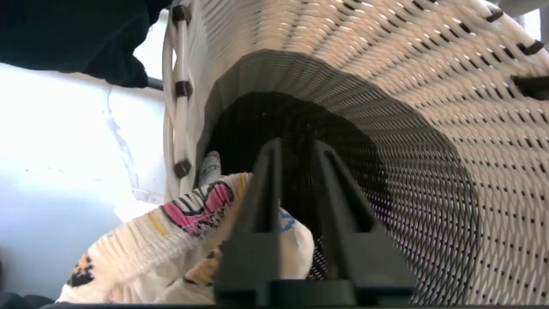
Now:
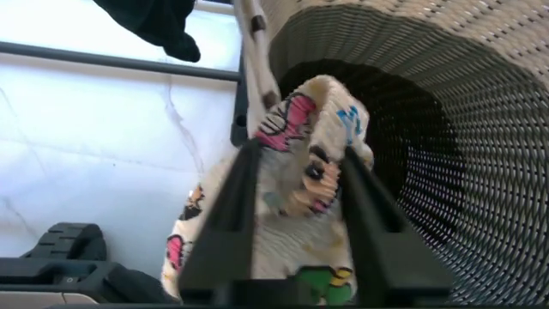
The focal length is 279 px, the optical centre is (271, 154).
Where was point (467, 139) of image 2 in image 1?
[395, 182]
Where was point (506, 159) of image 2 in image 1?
[424, 204]
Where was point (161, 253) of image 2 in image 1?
hidden
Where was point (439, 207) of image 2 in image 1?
hidden
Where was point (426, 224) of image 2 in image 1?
hidden
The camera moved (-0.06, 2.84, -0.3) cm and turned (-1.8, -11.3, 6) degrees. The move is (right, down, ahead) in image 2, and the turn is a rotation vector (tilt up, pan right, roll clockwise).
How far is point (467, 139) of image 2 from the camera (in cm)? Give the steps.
Same point in image 1: (395, 182)
Lens distortion: small
With the camera's turn undone = (395, 182) rotated by (1.8, 11.3, -6) degrees = (470, 158)
Shift in y = 158 - 139 = 19 px
Pixels from centre = 158 - 154 = 4 px
Depth = (focal length × move down - pixels from centre × move ahead) / shift = (279 × 2.84 - 4 × (-0.3)) / 19 = (792.36 - (-1.2)) / 19 = 793.56 / 19 = 41.8 cm
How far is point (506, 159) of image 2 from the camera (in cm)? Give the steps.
Same point in image 1: (424, 204)
Lens distortion: small
With the camera's turn undone = (424, 204) rotated by (1.8, 11.3, -6) degrees = (509, 180)
Shift in y = 180 - 159 = 21 px
Pixels from centre = 180 - 154 = 26 px
Depth = (focal length × move down - pixels from centre × move ahead) / shift = (279 × 2.84 - 26 × (-0.3)) / 21 = (792.36 - (-7.8)) / 21 = 800.16 / 21 = 38.1 cm
